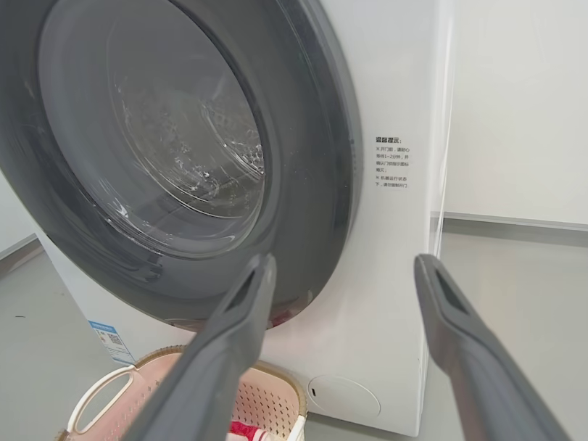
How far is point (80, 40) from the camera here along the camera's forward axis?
387 mm

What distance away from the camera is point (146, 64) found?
395mm

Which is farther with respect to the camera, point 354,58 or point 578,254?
point 578,254

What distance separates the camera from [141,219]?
0.499m

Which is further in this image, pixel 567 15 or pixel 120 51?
pixel 567 15

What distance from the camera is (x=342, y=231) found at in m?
0.322

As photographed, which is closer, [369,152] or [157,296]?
[369,152]

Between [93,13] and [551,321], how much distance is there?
0.873 metres

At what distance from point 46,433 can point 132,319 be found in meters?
0.277

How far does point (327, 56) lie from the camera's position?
10.60 inches

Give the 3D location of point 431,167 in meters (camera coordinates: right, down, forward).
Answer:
(0.121, -0.046, 0.309)

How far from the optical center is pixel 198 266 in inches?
17.53

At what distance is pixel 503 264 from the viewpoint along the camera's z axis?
86.0 cm

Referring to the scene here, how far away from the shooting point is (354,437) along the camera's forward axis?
0.523 m

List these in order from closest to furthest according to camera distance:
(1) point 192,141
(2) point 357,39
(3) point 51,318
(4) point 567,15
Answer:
(2) point 357,39, (1) point 192,141, (4) point 567,15, (3) point 51,318

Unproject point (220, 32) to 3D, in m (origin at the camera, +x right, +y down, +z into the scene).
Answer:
(-0.055, -0.142, 0.293)

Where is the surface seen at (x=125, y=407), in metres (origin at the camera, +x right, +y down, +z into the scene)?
(-0.249, 0.276, 0.517)

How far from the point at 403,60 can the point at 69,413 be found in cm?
79.3

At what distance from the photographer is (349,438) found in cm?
52.5

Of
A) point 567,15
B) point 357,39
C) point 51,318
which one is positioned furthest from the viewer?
point 51,318

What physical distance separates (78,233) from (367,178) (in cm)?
37.5

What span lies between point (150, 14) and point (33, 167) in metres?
0.252

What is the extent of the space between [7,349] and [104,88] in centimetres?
77.6
